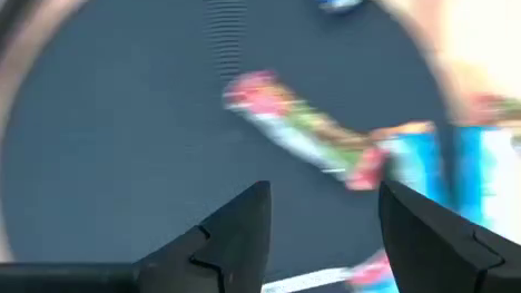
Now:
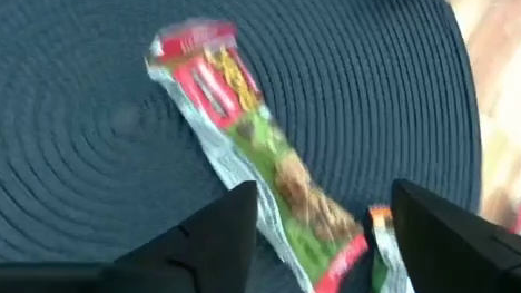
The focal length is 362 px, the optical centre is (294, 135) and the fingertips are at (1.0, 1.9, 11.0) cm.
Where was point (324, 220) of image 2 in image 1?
[346, 141]
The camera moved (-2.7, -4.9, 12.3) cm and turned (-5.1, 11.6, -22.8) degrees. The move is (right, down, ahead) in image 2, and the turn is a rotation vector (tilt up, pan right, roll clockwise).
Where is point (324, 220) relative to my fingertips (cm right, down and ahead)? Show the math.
Match in image 1: (346, 141)
Lens distortion: small
Corrected for the turn = (346, 141) rotated by (5.1, -11.6, 22.8) degrees = (274, 115)
Disparity in y = 115 - 220 = -105 px
Pixels from centre = 115 - 135 = -20 px
Depth = (focal length * move down - pixels from centre * move ahead) / disparity = (362 * (-4.9) - (-20) * 12.3) / (-105) = (-1773.8 - (-246)) / (-105) = -1527.8 / (-105) = 14.6 cm
Right of the camera = (x - centre x) * depth / focal length = (324 - 294) * 14.6 / 362 = 1.2 cm
Down from the camera = (y - centre y) * depth / focal length = (220 - 135) * 14.6 / 362 = 3.4 cm
From the fingertips = (right, down, depth) - fingertips = (1.2, 3.4, 14.6) - (1.0, 1.9, 11.0) = (0.2, 1.5, 3.6) cm
Would closing now pinch that exact spot? no
